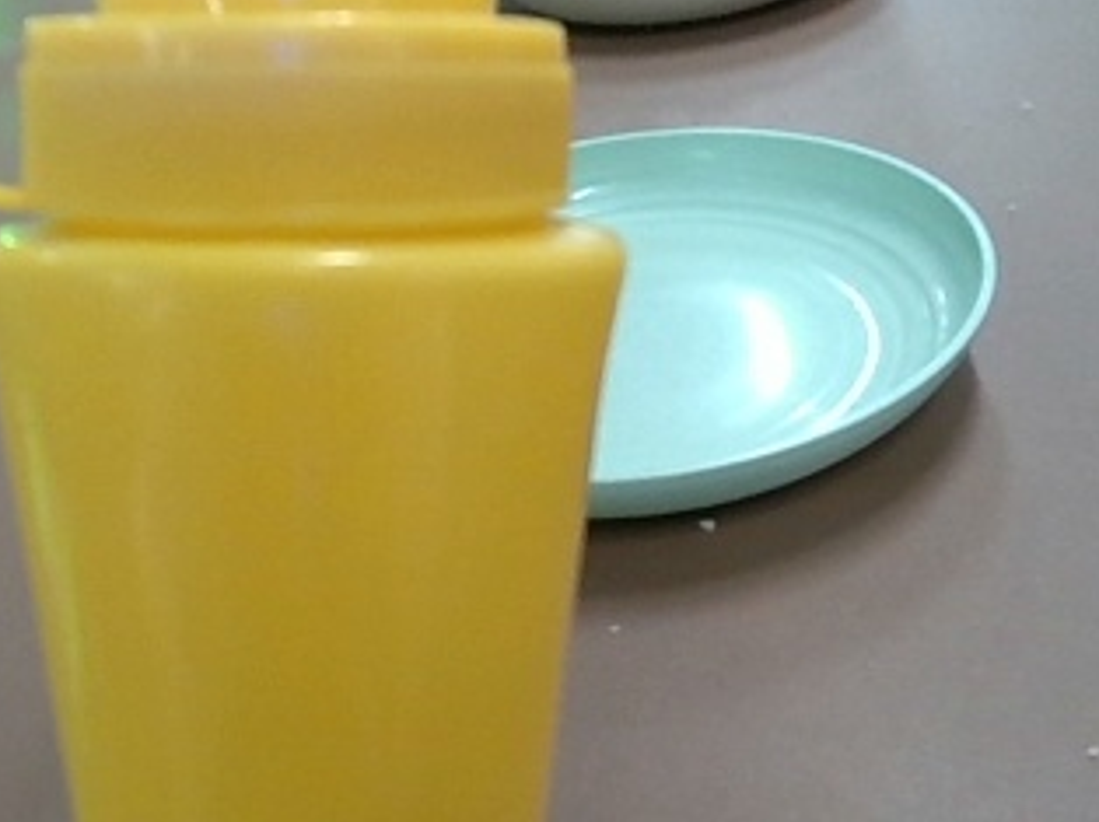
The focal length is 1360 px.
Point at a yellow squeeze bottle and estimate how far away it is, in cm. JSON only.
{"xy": [295, 334], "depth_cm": 6.7}
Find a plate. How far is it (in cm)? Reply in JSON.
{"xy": [810, 281], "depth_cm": 40.2}
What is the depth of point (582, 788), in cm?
27.4
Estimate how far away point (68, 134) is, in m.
0.068
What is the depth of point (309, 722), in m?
0.075
